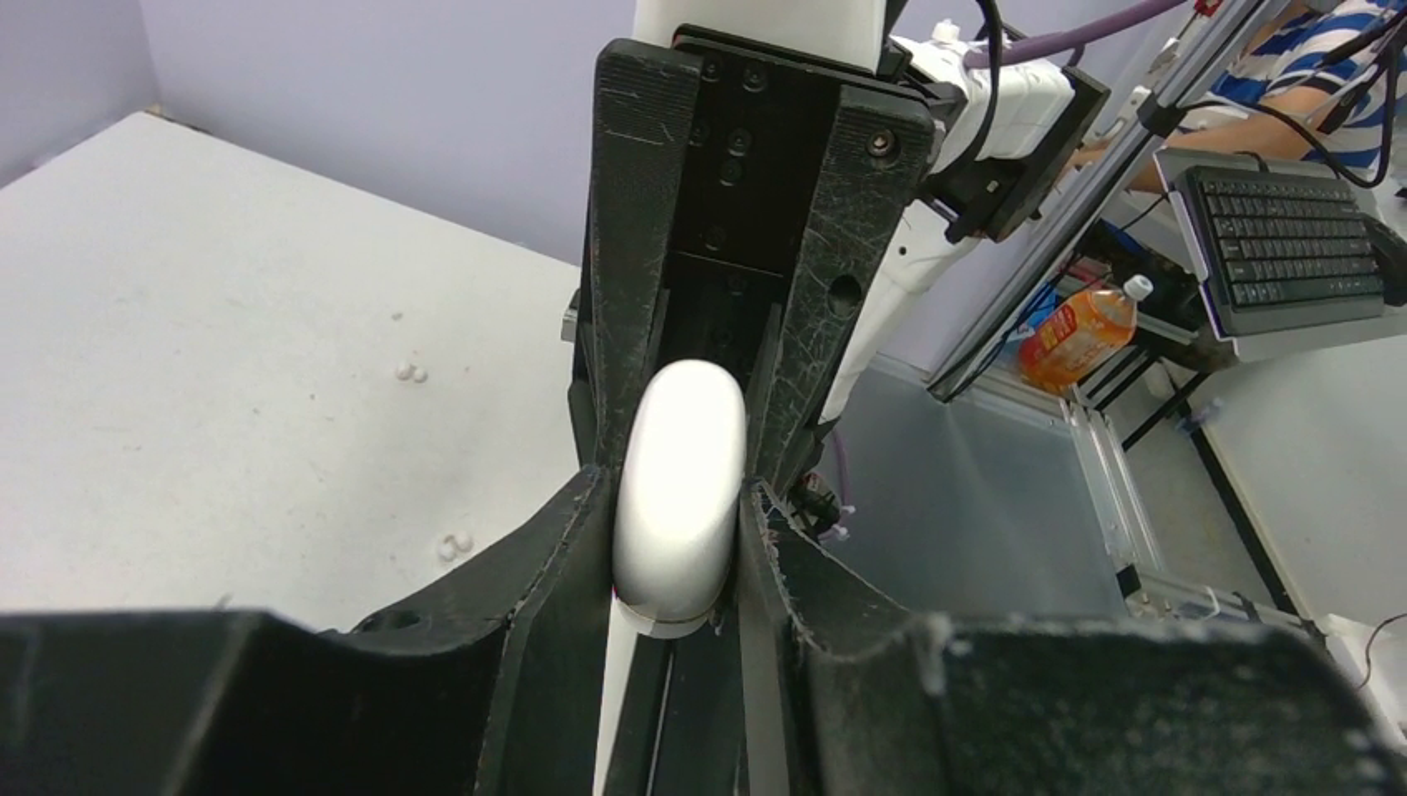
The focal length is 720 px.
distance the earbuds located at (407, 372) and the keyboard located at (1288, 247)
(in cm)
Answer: Best guess: 81.6 cm.
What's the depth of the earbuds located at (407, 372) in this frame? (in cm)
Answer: It's about 69.8 cm away.
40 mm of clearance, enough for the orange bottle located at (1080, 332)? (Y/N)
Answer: N.
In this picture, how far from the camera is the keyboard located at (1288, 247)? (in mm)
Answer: Around 627 mm.
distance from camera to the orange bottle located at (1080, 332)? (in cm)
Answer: I'd say 102.4 cm.
